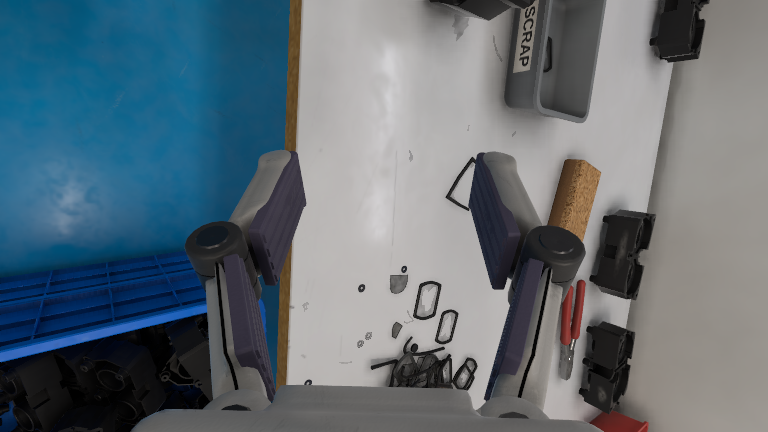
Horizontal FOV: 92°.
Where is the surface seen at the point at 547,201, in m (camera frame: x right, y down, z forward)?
(0.231, -0.021, 0.532)

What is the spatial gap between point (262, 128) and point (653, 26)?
88.6 centimetres

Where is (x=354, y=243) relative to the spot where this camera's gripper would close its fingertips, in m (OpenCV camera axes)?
(-0.027, 0.033, 0.204)

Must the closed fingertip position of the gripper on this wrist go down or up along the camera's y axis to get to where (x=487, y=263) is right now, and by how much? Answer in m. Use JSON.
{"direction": "down", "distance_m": 0.023}

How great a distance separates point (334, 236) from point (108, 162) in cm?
77.2

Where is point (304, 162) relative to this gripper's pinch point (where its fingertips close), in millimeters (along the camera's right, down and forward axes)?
(-64, -35, 162)

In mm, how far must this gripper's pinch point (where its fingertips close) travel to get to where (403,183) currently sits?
230

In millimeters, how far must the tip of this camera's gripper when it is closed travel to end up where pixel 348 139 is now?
194

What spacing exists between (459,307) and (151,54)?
2.863 ft

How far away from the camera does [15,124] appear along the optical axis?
0.734 m

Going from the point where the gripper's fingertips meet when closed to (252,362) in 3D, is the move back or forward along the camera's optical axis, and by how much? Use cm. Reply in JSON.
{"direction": "back", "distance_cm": 5.7}

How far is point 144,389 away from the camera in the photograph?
0.627 metres

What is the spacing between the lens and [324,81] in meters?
0.297

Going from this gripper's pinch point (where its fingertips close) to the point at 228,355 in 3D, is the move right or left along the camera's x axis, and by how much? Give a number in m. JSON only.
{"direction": "left", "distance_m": 0.033}

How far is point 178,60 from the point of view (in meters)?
0.881

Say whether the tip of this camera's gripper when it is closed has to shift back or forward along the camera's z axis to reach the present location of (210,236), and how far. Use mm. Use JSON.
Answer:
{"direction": "back", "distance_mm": 36}

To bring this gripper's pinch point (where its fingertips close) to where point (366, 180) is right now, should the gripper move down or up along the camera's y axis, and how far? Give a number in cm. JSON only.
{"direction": "up", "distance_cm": 2.4}

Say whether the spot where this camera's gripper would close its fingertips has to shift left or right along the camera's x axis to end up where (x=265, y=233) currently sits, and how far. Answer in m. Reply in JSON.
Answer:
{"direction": "left", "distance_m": 0.034}

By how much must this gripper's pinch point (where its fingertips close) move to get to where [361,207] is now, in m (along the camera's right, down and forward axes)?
(-0.021, 0.000, 0.202)

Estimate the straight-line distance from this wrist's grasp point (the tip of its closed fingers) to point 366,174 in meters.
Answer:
0.203
